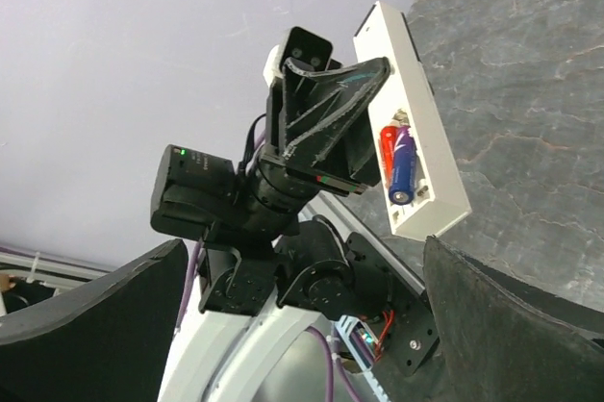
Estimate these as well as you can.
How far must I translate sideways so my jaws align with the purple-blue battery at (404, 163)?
4.3 cm right
